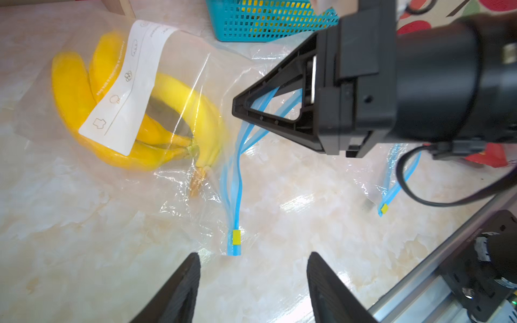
Operator: Estimate the banana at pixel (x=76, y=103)'s position minus the fingertip point, component-wise along the camera axes x right, y down, z forward, in millimetres.
Robot: (-180, -102, 87)
Operator: Along the camera's axes (x right, y down, z forward), how many millimetres is the white label from the gripper's fingertips in x, in y, and in z? Make each value positive if it lies on that axis's positive side of the fingertips.
Robot: (-136, -79, 75)
